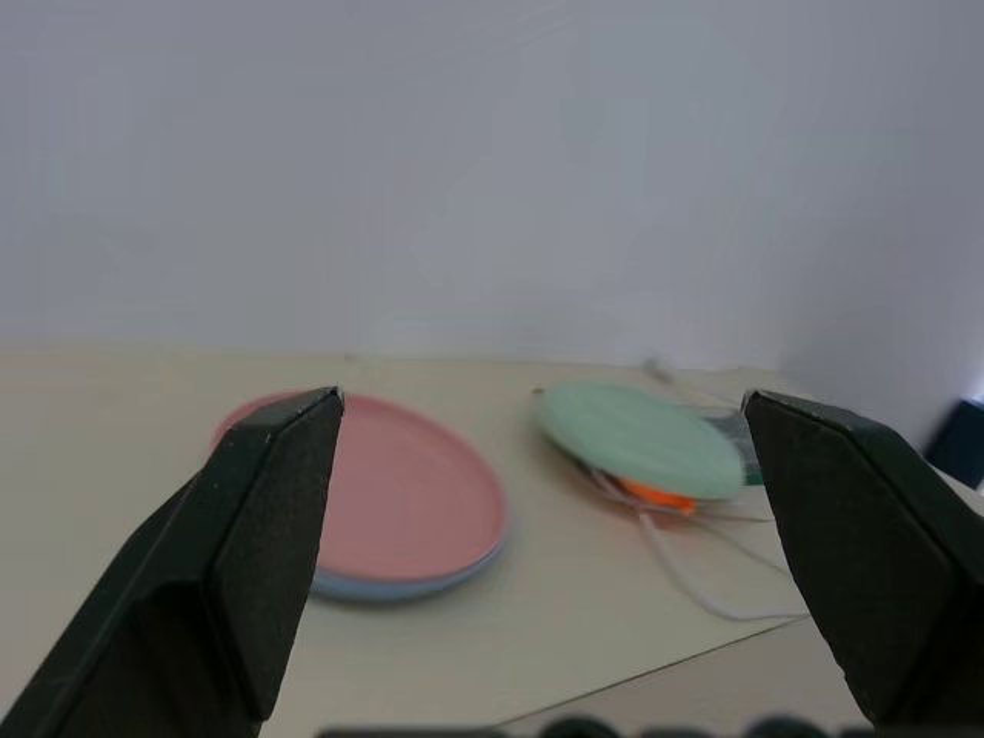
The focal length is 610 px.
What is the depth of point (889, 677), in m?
0.068
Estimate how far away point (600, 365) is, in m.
0.803
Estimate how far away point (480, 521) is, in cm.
40.0
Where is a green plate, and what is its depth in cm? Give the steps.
Position in the image: (581, 423)
Edges: (539, 403), (742, 471)
Apparent size = √((742 - 539)² + (471 - 403)²) = 214 px
Actual size ≈ 18.4 cm
Depth = focal length × actual size / apparent size = 610 × 18.4 / 214 = 52.4 cm
